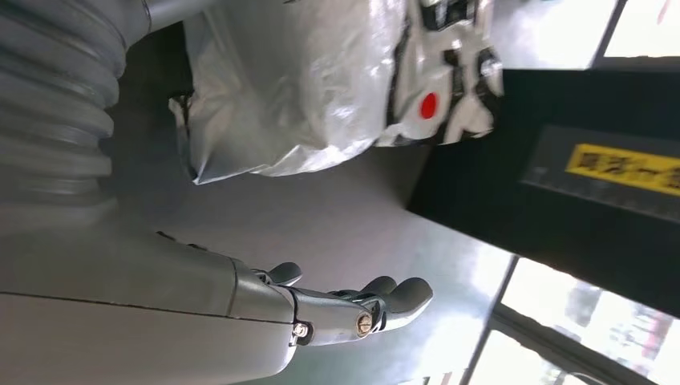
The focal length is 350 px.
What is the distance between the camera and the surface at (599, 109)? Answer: 9.3 inches
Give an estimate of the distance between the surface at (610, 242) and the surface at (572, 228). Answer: 0.9 inches
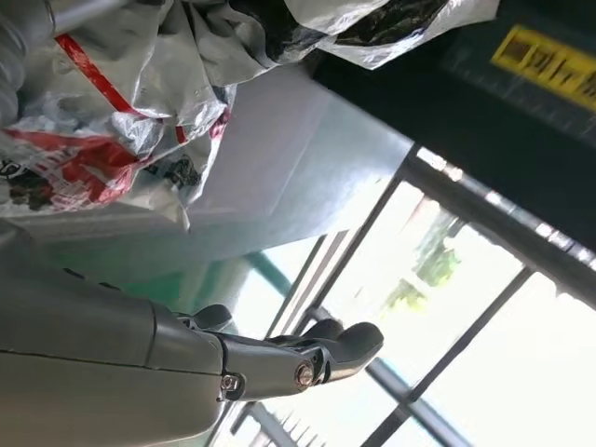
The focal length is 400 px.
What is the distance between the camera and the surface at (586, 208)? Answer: 9.5 inches
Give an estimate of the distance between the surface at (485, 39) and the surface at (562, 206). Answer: 4.5 inches
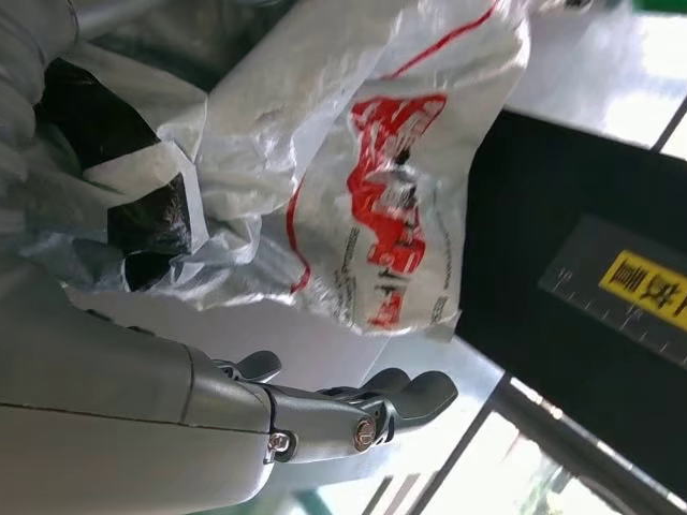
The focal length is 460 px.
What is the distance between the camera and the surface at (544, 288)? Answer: 10.3 inches
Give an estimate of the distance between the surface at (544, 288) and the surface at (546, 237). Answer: 1.2 inches
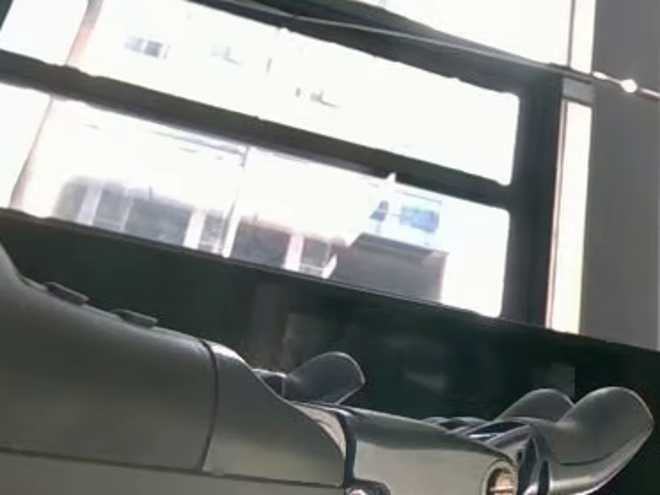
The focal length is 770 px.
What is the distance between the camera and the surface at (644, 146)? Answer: 128.0 inches
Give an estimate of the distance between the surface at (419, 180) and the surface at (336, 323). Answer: 108.3 inches
